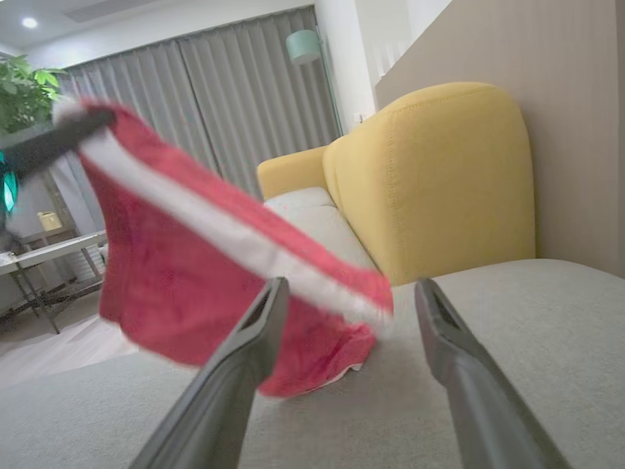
the spot at <618, 148> depth value (cm) = 41.8
farthest of the spot at <377, 200> and the spot at <327, 60> = spot at <327, 60>
true distance the spot at <6, 49> to the yellow backrest near <444, 176> (cm) = 460.2
camera-to-spot at <460, 201> distance (cm) = 58.6
the yellow backrest near <444, 176> distance from viewpoint (cm) = 57.7
depth reading for the spot at <6, 49> (cm) = 340.4
